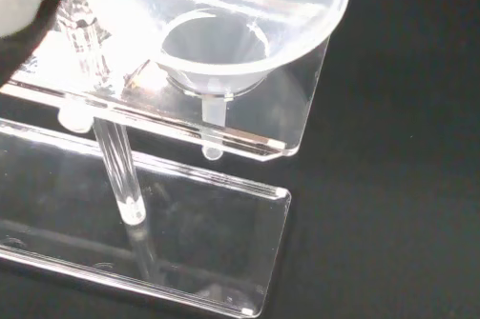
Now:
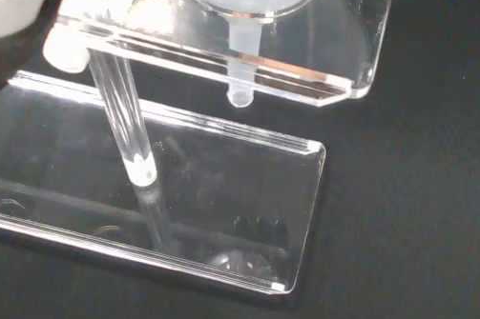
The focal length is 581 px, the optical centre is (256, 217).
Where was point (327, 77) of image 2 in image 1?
[268, 141]
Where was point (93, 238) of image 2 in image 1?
[89, 269]
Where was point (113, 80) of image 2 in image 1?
[110, 135]
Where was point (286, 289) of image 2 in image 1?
[254, 314]
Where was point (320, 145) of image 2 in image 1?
[286, 191]
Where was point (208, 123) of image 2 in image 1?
[191, 172]
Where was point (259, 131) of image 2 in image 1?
[234, 179]
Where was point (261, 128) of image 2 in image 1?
[236, 176]
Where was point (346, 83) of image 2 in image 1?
[281, 145]
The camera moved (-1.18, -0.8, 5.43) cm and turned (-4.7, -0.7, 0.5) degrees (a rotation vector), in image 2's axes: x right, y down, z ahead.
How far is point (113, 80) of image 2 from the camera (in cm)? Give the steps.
Match in image 1: (110, 135)
Lens distortion: small
Corrected for the turn = (110, 135) rotated by (4.7, 0.7, -0.5) degrees = (114, 87)
Parallax in y = 87 - 80 = 7 px, too small to triangulate
Depth by eye ≈ 23.7 cm
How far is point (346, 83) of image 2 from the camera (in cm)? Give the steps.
Match in image 1: (281, 145)
Lens distortion: small
Corrected for the turn = (281, 145) rotated by (4.7, 0.7, -0.5) degrees = (288, 96)
Parallax in x = 288 - 346 = -58 px
Pixels from centre = 288 - 256 = 32 px
Depth = (focal length * move right - pixels from centre * move ahead) / parallax = (581 * (-1.18) - 32 * 5.43) / (-58) = (-685.58 - 173.76) / (-58) = -859.34 / (-58) = 14.8 cm
